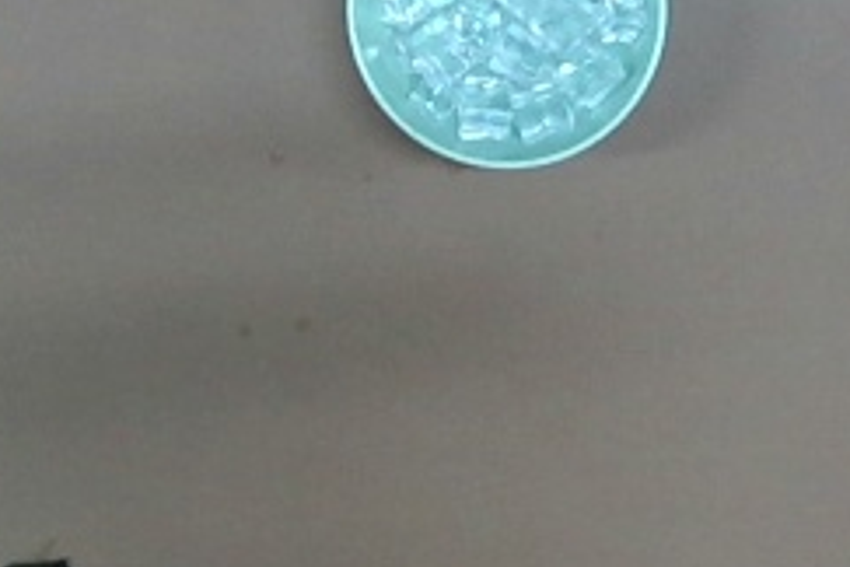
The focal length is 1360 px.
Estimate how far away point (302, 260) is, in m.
0.64
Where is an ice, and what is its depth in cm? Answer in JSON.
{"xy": [508, 12], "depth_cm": 58.4}
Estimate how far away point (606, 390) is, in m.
0.64
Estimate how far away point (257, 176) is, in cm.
63.1
